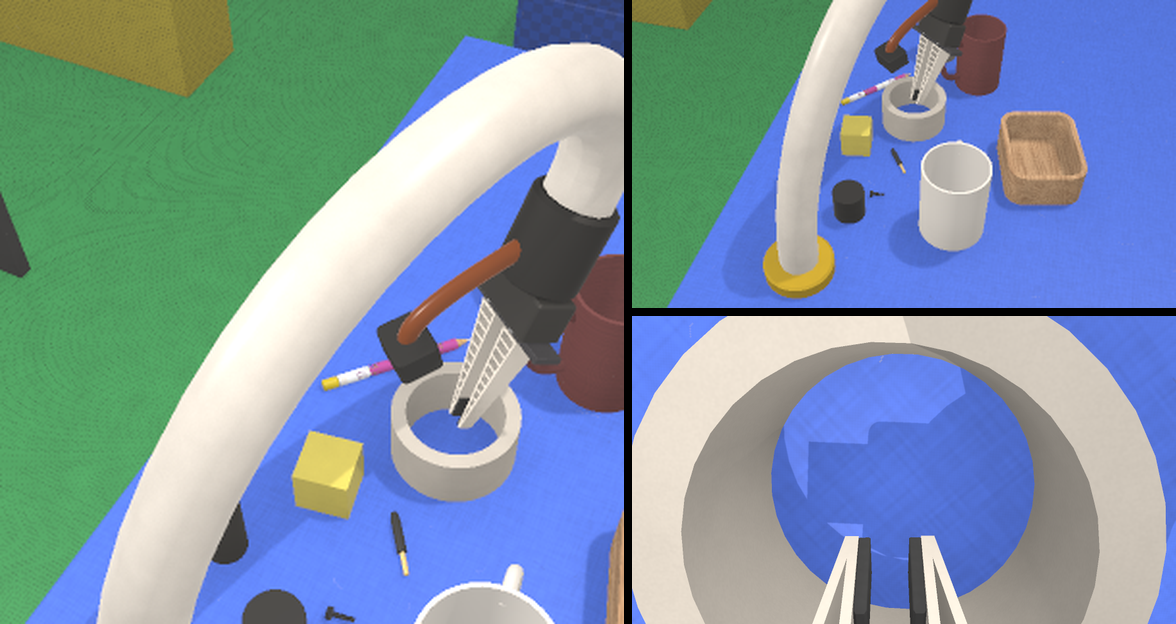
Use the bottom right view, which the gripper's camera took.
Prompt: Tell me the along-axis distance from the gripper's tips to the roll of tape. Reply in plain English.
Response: 1.0 cm.

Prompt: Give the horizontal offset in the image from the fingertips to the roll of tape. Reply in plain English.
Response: Probably 2.7 cm to the left.

